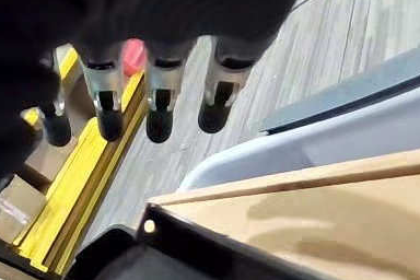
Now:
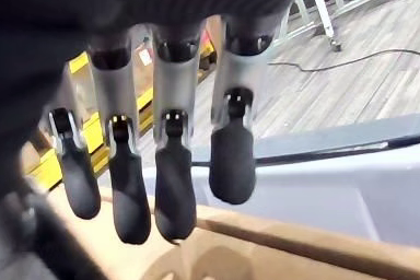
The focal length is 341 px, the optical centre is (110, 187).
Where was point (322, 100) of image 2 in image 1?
[303, 41]
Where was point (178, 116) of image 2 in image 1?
moved
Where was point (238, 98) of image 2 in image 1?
moved
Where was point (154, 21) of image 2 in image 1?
on the gripper
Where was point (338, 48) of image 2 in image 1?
out of view
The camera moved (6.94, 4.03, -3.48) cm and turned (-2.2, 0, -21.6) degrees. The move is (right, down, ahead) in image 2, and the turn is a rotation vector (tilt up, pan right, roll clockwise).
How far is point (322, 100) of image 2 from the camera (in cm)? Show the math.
Same point in image 1: (303, 41)
Lens distortion: small
Without the rotation = (303, 41) rotated by (2.2, 0, 21.6) degrees = (349, 109)
Disparity in x = 349 - 322 = 27 px
Pixels from centre = 349 - 110 = 239 px
Depth = (focal length × move right - pixels from centre × move ahead) / disparity = (341 × 6.94 - 239 × (-3.48)) / 27 = (2366.54 - (-831.72)) / 27 = 3198.26 / 27 = 118.5 cm
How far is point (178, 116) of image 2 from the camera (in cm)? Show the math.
Same point in image 1: it moved, so can't triangulate
Estimated depth ≈ 11.9 cm
